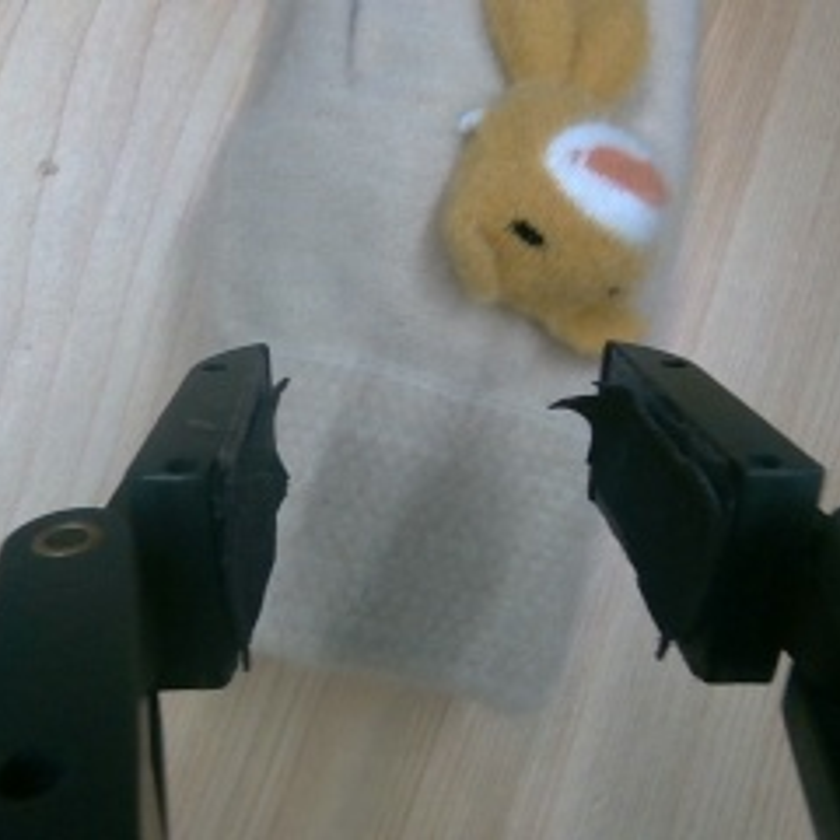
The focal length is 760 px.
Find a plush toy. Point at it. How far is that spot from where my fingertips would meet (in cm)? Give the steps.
Where the fingertips would meet: pixel (418, 387), depth ≈ 10.8 cm
Plush toy: pixel (558, 190), depth ≈ 12.0 cm
Ahead = object depth - fingertip depth = 12.0 - 10.8 = 1.2 cm
Right of the fingertips ≈ 2.3 cm
Down from the fingertips ≈ -3.2 cm
Distance = √(ahead² + right² + down²) = √(1.2² + 2.3² + (-3.2)²) = 4.1 cm
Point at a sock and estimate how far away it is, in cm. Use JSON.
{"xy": [439, 526], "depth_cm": 14.0}
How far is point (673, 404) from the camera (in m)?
0.089
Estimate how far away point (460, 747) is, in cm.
15.8
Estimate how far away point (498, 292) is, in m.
0.129
